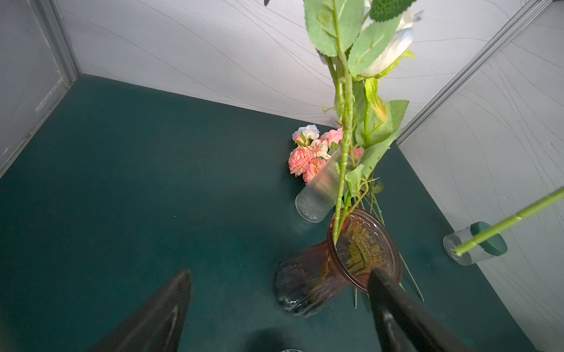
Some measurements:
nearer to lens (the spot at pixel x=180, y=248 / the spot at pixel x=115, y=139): The spot at pixel x=180, y=248.
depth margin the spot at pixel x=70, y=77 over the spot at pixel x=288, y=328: 6 inches.
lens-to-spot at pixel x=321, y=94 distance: 27 inches.
